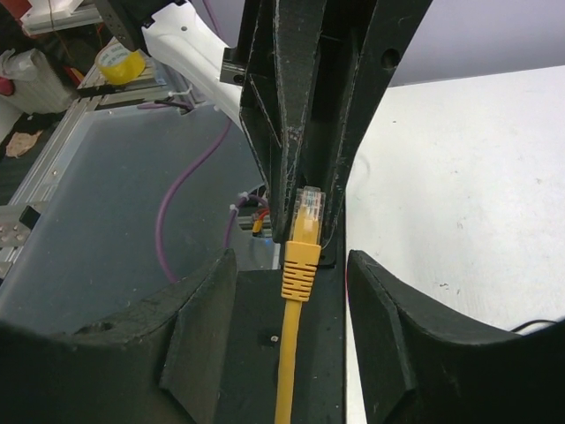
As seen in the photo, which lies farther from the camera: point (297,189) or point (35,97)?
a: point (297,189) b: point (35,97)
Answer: b
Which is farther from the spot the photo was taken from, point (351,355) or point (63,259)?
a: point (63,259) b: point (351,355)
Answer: a
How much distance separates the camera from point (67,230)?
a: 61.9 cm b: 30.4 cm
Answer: a
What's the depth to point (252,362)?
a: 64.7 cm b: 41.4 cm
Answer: b
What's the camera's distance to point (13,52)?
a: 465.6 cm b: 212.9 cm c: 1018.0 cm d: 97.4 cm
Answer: b
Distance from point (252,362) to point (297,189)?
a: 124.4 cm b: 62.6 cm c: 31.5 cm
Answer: c
